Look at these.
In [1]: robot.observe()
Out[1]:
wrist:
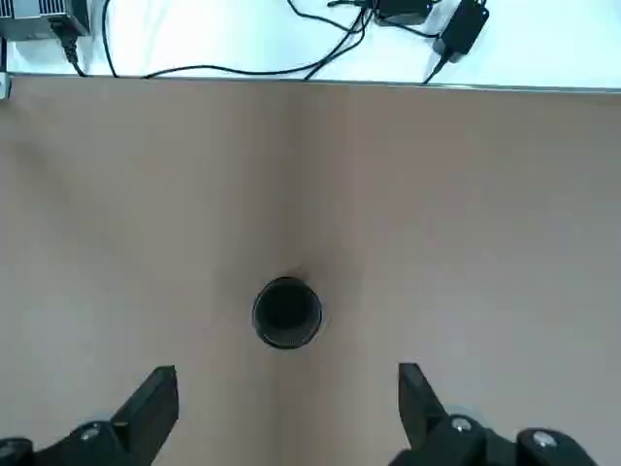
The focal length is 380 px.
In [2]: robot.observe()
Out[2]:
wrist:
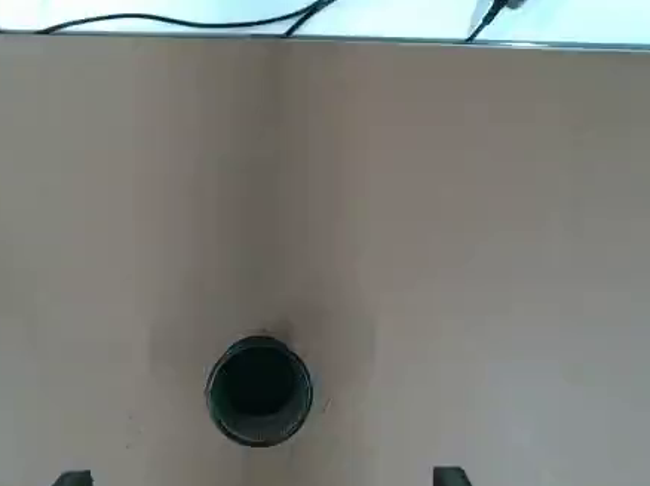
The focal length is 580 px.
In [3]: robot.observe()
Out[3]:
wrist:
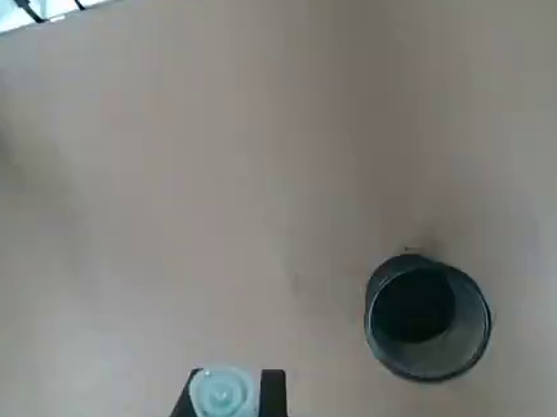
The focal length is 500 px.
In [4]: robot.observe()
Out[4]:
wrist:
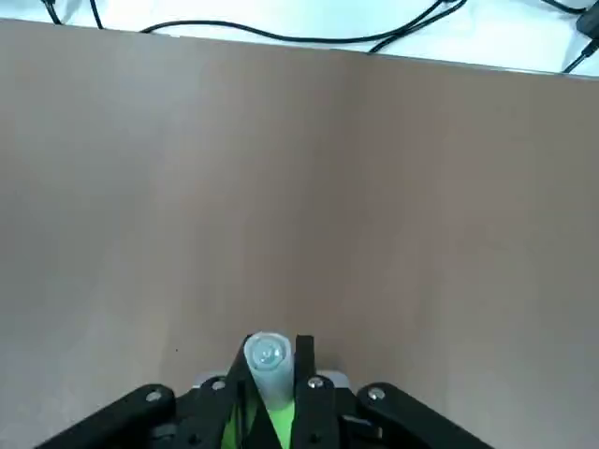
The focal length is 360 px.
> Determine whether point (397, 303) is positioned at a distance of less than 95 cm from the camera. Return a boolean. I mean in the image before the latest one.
True
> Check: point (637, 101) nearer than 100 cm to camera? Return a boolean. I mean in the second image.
True
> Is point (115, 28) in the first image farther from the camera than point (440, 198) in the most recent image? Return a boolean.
True
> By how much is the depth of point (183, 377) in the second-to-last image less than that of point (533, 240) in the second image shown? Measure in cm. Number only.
11.6
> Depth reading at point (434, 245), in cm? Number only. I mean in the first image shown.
59.4
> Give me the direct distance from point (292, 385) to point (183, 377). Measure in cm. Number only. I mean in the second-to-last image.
10.9
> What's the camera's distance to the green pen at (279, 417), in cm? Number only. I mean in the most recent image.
13.3
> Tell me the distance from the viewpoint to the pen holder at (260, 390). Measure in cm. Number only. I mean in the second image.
54.5
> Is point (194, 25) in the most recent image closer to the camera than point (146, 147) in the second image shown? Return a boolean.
True
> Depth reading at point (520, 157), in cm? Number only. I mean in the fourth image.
33.0
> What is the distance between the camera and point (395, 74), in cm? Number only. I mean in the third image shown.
46.1
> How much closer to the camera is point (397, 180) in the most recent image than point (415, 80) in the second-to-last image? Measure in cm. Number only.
13.0
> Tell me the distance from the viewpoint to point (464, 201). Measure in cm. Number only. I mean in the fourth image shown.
32.0
